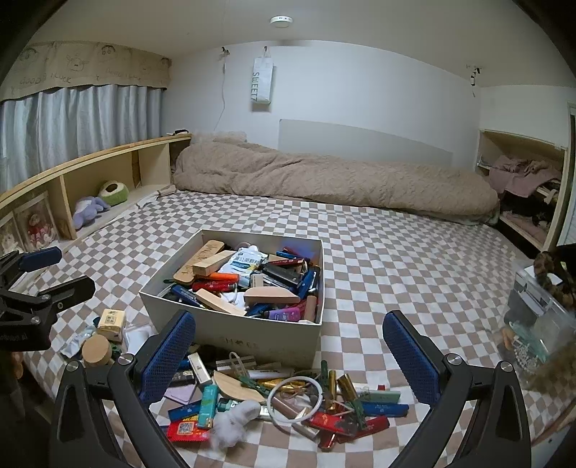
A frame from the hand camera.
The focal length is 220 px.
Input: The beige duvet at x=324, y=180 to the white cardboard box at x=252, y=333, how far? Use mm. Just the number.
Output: 902
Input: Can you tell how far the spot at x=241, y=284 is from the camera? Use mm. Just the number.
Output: 401
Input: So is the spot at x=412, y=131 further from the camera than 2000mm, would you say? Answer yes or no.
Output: no
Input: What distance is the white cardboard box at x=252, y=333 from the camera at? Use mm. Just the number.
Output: 301
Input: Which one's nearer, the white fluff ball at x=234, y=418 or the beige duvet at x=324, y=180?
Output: white fluff ball
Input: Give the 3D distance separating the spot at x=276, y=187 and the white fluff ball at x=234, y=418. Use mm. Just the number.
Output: 1003
